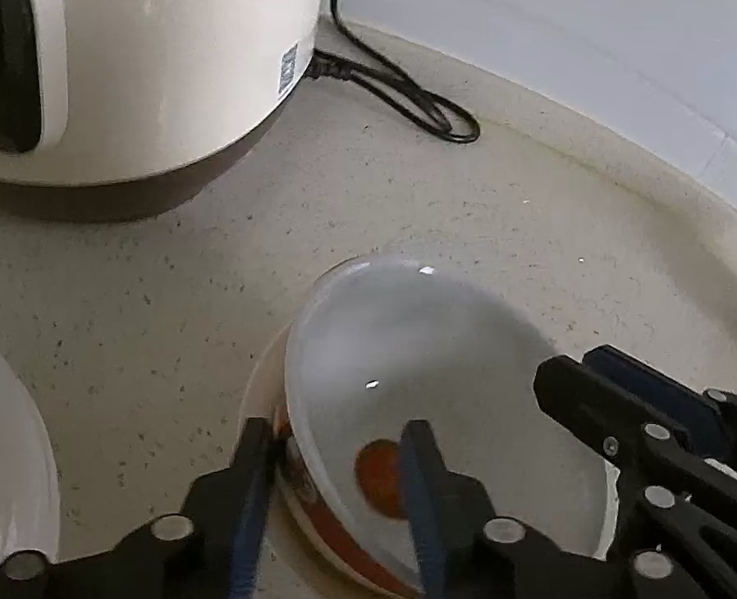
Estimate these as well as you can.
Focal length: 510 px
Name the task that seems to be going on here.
Picking up or placing a bowl
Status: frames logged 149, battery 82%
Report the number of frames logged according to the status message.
149 frames
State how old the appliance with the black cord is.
Can't tell from the photo.
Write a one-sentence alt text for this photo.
Black gripper fingers close around the rim of a tilted white bowl on a speckled counter, near a cream-coloured appliance.
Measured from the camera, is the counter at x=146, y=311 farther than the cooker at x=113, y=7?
Yes.
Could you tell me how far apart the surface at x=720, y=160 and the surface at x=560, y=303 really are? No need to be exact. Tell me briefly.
The surface at x=720, y=160 and the surface at x=560, y=303 are 280 millimeters apart.
